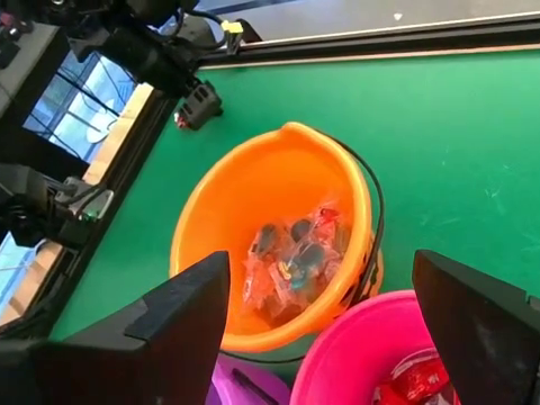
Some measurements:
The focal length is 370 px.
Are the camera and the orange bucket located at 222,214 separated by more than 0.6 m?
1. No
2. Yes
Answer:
1.
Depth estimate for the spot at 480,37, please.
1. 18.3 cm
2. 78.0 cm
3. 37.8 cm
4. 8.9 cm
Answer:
3.
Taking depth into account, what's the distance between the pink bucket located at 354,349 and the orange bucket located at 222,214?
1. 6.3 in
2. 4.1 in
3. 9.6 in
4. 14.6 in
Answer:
1.
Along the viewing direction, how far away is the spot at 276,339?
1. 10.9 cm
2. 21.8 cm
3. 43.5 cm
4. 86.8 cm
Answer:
2.
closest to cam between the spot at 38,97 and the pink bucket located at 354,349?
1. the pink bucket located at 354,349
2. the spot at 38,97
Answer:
1.
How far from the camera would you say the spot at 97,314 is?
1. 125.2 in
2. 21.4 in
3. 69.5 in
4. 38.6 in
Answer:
2.
